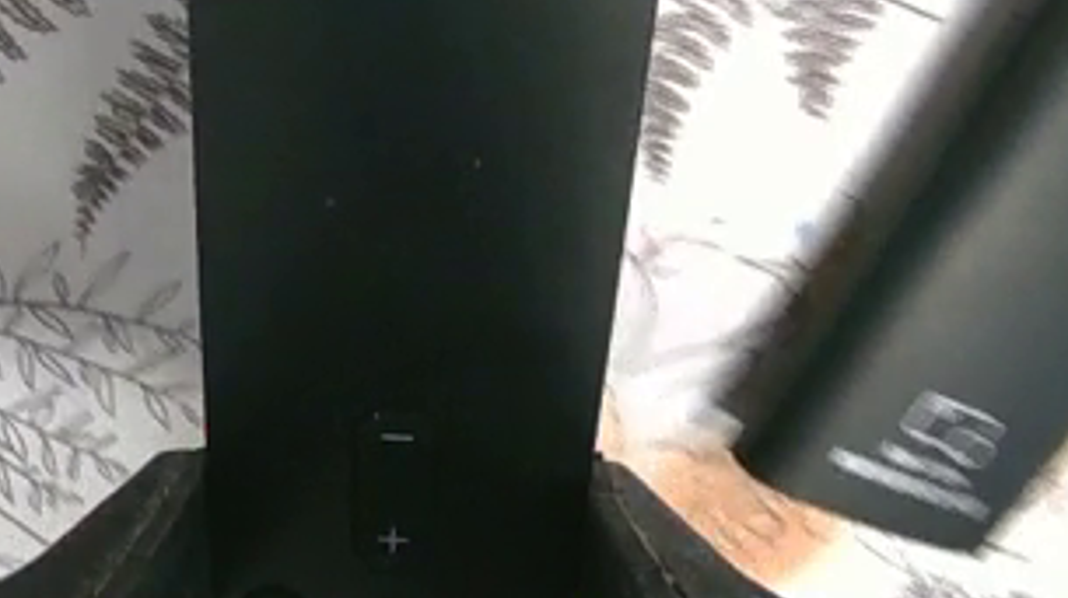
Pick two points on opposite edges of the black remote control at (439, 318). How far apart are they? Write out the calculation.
Actual size ≈ 3.7 cm
Edges: (204, 308), (610, 326)
Size in pixels = √((610 - 204)² + (326 - 308)²) = 406 px
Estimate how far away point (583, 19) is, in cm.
11.3
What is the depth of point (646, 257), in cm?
16.5
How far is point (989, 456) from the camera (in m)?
0.166
